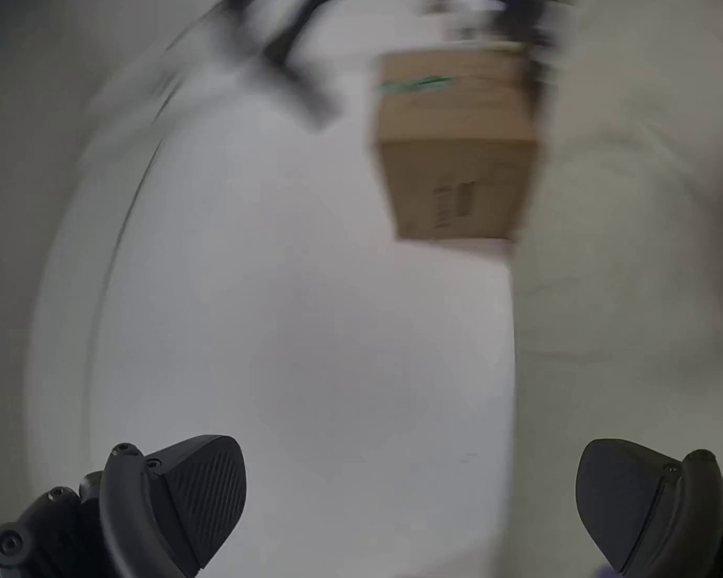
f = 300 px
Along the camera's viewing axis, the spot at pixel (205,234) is 59 inches out.
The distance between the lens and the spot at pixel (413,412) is 42 inches.
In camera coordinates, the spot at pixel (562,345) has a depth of 23 inches.
